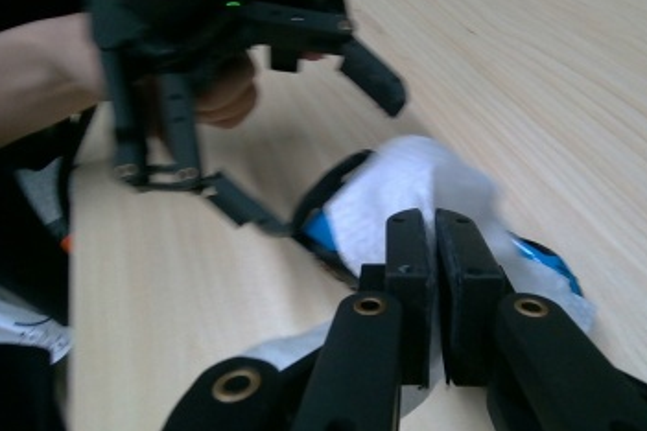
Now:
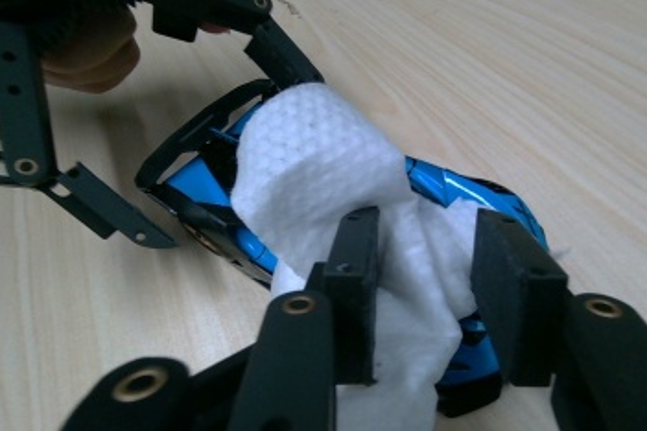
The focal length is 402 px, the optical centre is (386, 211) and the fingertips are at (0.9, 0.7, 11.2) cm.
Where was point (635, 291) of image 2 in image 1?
[632, 322]
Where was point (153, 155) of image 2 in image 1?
[298, 206]
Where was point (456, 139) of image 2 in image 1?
[505, 188]
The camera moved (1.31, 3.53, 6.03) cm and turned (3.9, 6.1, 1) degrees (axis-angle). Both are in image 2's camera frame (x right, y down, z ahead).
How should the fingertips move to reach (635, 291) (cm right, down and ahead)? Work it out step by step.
Match in image 1: (632, 322)
Lens distortion: small
Corrected for the turn = (632, 322) rotated by (-3.9, -6.1, -1) degrees = (583, 341)
Shift in x = 583 - 635 = -52 px
Pixels from centre = 583 - 386 = 197 px
Depth = (focal length * move right - pixels from centre * move ahead) / shift = (402 * 1.31 - 197 * 6.03) / (-52) = (526.62 - 1187.91) / (-52) = -661.29 / (-52) = 12.7 cm
Right of the camera = (x - centre x) * depth / focal length = (635 - 386) * 12.7 / 402 = 7.9 cm
Down from the camera = (y - centre y) * depth / focal length = (291 - 211) * 12.7 / 402 = 2.5 cm
From the fingertips = (right, down, depth) - fingertips = (7.9, 2.5, 12.7) - (0.9, 0.7, 11.2) = (7.0, 1.8, 1.5) cm
Between the fingers? no
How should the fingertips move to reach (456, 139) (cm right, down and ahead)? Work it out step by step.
Match in image 1: (505, 188)
Lens distortion: small
Corrected for the turn = (505, 188) rotated by (-3.9, -6.1, -1) degrees = (459, 214)
Shift in y = 214 - 139 = 75 px
Pixels from centre = 214 - 211 = 3 px
Depth = (focal length * move down - pixels from centre * move ahead) / shift = (402 * 3.53 - 3 * 6.03) / 75 = (1419.06 - 18.09) / 75 = 1400.97 / 75 = 18.7 cm
Right of the camera = (x - centre x) * depth / focal length = (456 - 386) * 18.7 / 402 = 3.3 cm
Down from the camera = (y - centre y) * depth / focal length = (139 - 211) * 18.7 / 402 = -3.3 cm
From the fingertips = (right, down, depth) - fingertips = (3.3, -3.3, 18.7) - (0.9, 0.7, 11.2) = (2.4, -4.0, 7.5) cm
Between the fingers? no
